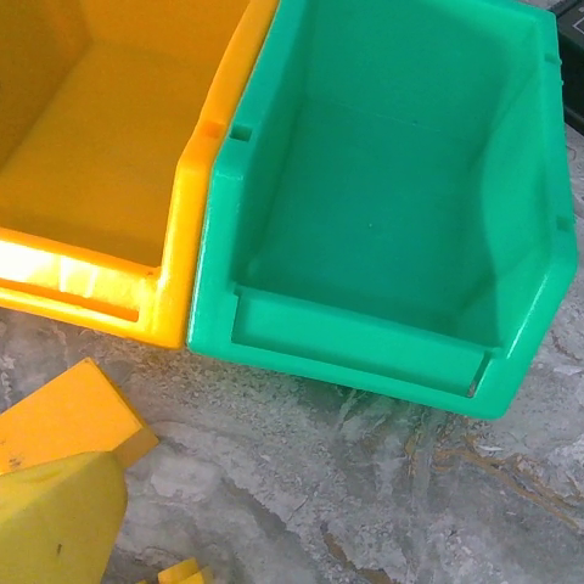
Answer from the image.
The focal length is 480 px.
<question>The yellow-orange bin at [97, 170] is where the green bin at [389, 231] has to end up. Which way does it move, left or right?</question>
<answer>Left.</answer>
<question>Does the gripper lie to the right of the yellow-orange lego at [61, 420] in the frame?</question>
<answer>Yep.</answer>
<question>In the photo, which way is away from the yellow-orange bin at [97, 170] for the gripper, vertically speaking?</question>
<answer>Down.</answer>
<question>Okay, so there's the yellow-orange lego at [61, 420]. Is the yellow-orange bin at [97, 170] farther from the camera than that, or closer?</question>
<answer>Farther.</answer>
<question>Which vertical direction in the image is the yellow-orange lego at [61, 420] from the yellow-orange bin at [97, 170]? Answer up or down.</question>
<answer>Down.</answer>
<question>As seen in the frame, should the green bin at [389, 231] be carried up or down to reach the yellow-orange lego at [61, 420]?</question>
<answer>Down.</answer>
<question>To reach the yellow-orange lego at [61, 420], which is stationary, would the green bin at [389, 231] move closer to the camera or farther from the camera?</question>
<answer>Closer.</answer>
